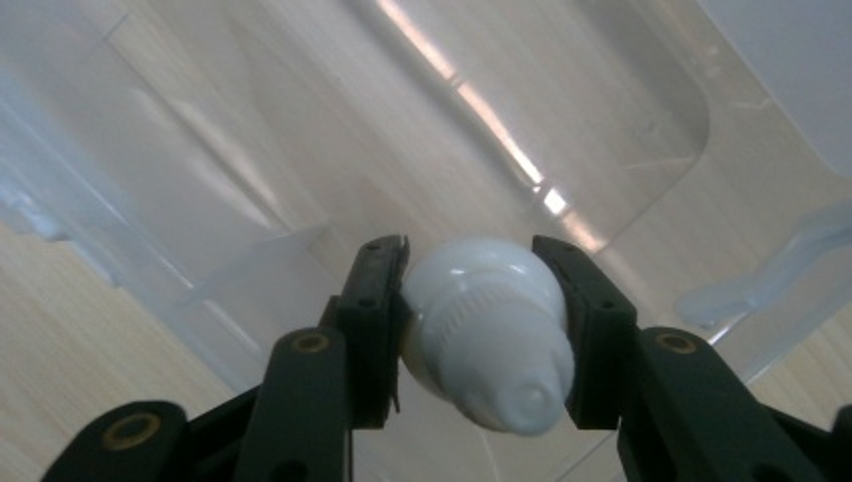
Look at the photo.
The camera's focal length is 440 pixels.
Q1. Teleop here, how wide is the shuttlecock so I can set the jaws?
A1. I can't answer that: there isn't a shuttlecock in the photo.

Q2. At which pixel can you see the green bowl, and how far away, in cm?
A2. I can't answer that: there isn't a green bowl in the photo.

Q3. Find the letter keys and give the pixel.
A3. No letter keys in view, so I can't say.

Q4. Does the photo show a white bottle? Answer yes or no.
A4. Yes.

